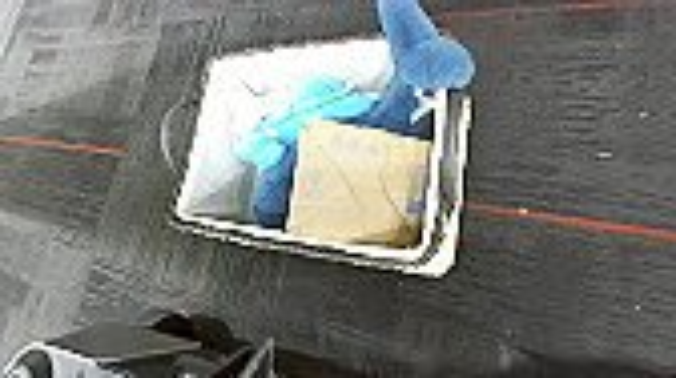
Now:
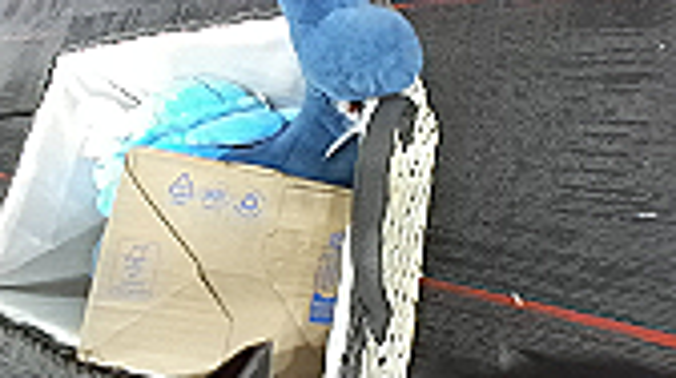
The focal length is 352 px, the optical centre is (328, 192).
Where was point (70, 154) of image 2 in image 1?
[220, 130]
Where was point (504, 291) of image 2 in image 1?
[514, 206]
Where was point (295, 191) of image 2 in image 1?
[396, 143]
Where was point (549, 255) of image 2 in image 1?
[542, 182]
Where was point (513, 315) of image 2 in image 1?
[520, 221]
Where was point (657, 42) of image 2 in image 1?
[617, 43]
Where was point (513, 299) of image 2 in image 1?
[519, 211]
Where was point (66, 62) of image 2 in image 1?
[217, 67]
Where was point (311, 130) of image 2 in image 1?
[396, 107]
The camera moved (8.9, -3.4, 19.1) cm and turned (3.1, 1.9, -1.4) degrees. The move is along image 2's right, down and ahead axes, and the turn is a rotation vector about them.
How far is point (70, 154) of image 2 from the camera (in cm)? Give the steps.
Match in image 1: (220, 130)
Lens distortion: small
With the camera's turn undone = (220, 130) rotated by (-3.1, -1.9, 1.4) degrees = (209, 146)
Disparity in x = 209 − 70 = 139 px
Pixels from centre = 209 − 328 = -119 px
Depth = (focal length × move right − pixels from centre × move ahead) / disparity = (352 × 8.9 − (-119) × 19.1) / 139 = (3132.8 − (-2272.9)) / 139 = 5405.7 / 139 = 38.9 cm
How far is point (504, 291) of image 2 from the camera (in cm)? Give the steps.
Match in image 1: (514, 206)
Lens distortion: small
With the camera's turn undone = (514, 206) rotated by (-3.1, -1.9, 1.4) degrees = (499, 229)
Disparity in y = 229 − 291 = -62 px
Pixels from centre = 229 − 192 = 37 px
Depth = (focal length × move down − pixels from centre × move ahead) / disparity = (352 × (-3.4) − 37 × 19.1) / (-62) = (-1196.8 − 706.7) / (-62) = -1903.5 / (-62) = 30.7 cm
